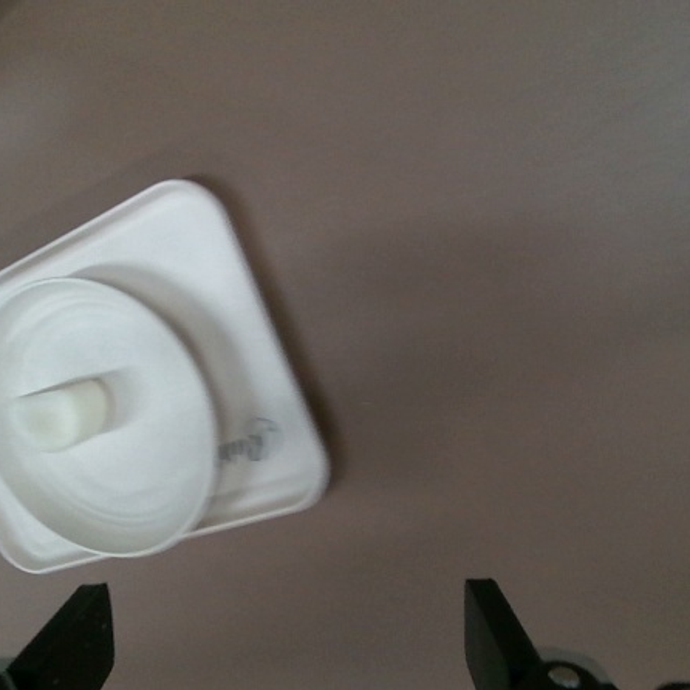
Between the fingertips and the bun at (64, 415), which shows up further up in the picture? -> The bun at (64, 415)
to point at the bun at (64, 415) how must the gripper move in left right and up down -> Left by 16.7 centimeters, then up by 0.3 centimeters
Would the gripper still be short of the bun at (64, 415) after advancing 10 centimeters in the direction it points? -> Yes
